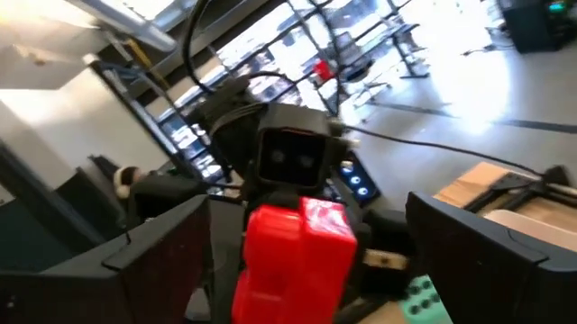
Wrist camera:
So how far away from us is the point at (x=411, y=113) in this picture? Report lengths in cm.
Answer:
353.2 cm
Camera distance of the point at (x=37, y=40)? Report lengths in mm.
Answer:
3499 mm
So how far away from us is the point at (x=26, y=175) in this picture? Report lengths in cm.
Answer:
44.6 cm
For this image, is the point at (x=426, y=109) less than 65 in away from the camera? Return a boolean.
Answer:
false
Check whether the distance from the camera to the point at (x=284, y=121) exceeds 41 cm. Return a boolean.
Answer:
false
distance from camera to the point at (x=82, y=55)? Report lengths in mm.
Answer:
4226 mm
